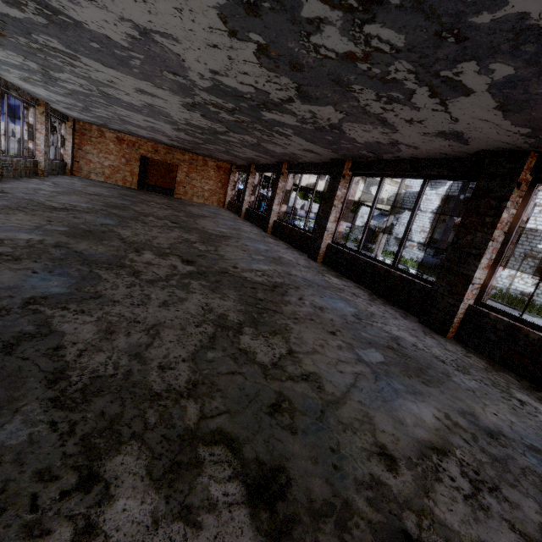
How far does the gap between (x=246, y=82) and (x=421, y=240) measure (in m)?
27.7

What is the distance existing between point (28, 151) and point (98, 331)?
14321 millimetres

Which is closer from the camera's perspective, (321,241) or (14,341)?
(14,341)

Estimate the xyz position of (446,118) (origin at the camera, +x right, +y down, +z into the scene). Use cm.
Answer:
(240, -208, 371)

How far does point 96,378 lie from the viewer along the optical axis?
209 cm

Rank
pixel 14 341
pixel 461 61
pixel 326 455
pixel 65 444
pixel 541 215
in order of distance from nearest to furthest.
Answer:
pixel 65 444, pixel 326 455, pixel 14 341, pixel 461 61, pixel 541 215

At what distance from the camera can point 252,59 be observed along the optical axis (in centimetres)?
342

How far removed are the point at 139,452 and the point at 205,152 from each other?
56.5ft

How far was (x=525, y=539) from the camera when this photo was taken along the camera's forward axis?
1.70m

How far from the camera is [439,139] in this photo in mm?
4520

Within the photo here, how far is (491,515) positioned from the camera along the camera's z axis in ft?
5.90

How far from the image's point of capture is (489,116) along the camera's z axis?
11.0 ft

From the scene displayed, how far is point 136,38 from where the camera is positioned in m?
3.64

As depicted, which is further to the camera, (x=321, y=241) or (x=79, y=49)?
(x=321, y=241)

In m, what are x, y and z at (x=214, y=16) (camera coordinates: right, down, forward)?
(-0.57, -2.56, 2.73)

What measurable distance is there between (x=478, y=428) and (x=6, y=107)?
1504 cm

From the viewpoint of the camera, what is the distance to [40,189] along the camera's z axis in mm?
9359

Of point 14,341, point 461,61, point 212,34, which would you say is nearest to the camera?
point 14,341

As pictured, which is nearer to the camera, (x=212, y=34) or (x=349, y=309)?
(x=212, y=34)

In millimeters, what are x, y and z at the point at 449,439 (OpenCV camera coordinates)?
(1576, 1487, 2396)

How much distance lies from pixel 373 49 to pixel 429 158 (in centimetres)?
395

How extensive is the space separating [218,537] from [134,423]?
866mm

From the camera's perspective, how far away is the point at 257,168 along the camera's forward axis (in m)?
15.5
